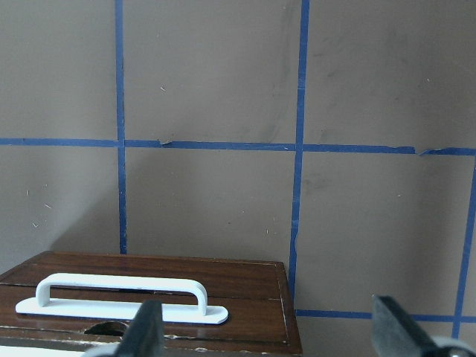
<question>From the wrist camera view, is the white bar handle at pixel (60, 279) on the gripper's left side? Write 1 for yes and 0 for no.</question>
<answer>1</answer>
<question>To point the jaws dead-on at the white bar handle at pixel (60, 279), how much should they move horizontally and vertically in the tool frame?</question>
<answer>Left by 7.2 in, down by 2.1 in.</answer>
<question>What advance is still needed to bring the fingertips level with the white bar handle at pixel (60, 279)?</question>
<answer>6.4 in.</answer>
